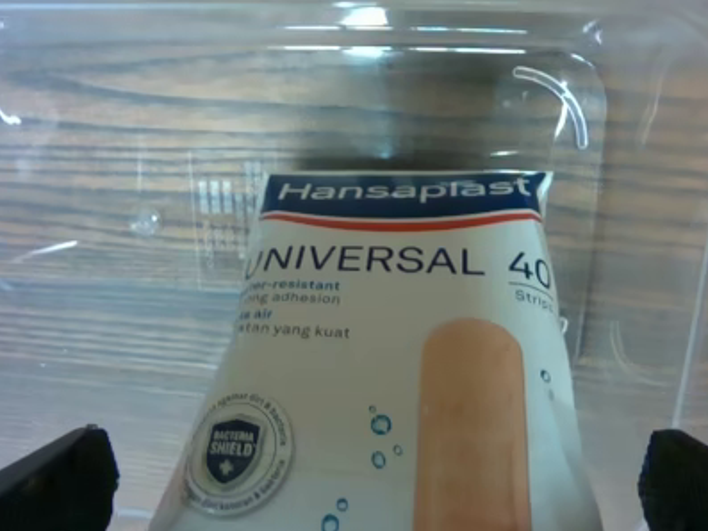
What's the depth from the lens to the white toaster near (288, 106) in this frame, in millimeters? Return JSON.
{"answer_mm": null}
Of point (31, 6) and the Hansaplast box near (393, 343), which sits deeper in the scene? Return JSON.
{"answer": "point (31, 6)"}
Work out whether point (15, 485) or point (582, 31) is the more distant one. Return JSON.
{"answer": "point (582, 31)"}
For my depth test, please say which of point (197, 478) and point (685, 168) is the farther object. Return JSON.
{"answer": "point (685, 168)"}
